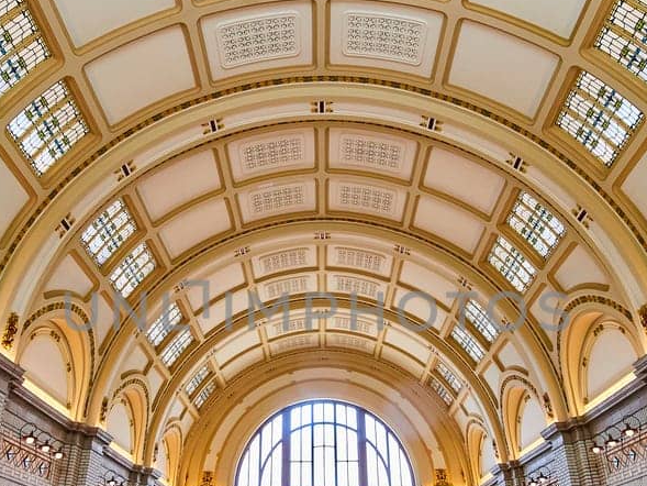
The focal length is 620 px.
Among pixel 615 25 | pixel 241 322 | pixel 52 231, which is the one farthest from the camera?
pixel 241 322

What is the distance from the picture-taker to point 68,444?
1421cm

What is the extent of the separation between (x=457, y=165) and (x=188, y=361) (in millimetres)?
11300

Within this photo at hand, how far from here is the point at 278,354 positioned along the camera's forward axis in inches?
1030

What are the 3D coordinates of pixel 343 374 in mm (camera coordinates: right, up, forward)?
(836, -5889, 26711)

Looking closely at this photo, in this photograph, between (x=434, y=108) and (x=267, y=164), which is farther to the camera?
(x=267, y=164)

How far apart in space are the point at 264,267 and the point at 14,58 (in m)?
10.6

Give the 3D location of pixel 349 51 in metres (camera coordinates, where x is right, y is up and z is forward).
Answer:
(0.48, 3.54, 12.33)

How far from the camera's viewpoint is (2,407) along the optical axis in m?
10.6

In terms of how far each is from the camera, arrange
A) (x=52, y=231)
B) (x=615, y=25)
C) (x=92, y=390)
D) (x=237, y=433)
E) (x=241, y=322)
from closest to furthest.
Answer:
(x=615, y=25), (x=52, y=231), (x=92, y=390), (x=241, y=322), (x=237, y=433)

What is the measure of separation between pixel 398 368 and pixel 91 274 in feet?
50.5

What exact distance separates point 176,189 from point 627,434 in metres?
11.2

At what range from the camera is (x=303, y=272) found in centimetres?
1993

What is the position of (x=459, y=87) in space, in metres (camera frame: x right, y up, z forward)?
(2.57, 2.84, 12.25)

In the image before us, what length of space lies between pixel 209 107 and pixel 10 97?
3710 mm

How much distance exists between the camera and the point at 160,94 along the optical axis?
12.0m

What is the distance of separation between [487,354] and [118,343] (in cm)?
1069

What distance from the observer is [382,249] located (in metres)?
17.8

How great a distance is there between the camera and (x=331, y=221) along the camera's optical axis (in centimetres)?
1725

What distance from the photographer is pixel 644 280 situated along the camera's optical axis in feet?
36.3

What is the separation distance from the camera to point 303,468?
26205 mm

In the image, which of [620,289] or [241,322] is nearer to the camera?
[620,289]

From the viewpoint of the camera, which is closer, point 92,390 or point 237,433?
point 92,390
